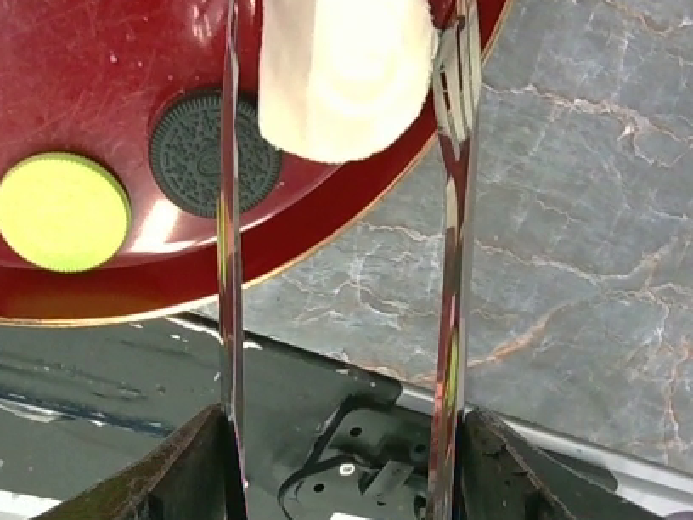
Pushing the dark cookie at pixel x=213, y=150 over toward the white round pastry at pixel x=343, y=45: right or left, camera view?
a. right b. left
a
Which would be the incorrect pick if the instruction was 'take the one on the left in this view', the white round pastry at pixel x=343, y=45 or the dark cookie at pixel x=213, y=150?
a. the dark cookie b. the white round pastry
b
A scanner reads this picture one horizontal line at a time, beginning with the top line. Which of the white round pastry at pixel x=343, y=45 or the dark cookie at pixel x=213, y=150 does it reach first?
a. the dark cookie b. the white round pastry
b
